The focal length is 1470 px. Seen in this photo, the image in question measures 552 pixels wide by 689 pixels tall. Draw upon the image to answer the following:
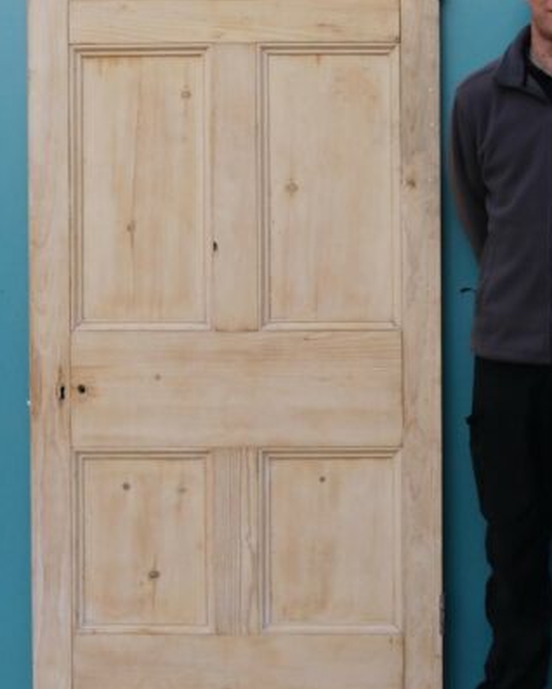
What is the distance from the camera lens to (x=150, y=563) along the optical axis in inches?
139

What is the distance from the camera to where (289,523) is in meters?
3.49

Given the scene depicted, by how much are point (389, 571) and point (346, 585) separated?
4.3 inches

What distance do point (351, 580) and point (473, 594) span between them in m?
0.31

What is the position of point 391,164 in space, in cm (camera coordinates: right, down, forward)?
(27, -42, 341)

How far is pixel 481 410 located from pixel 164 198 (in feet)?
2.93

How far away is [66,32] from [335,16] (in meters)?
0.63

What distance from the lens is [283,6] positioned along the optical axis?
11.1 feet

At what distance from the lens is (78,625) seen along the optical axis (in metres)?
3.54

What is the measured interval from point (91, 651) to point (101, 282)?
882 millimetres

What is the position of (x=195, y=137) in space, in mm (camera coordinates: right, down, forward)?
(-189, -484, 3449)

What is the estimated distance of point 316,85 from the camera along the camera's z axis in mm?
3417

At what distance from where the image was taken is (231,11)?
3.40 metres

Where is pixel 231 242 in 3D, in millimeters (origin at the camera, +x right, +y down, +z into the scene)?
(-103, -240, 3441)

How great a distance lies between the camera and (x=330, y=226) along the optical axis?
11.3 feet

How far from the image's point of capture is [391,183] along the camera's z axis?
11.2 ft

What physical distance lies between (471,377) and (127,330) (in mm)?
823

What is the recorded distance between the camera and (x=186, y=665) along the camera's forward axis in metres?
3.51
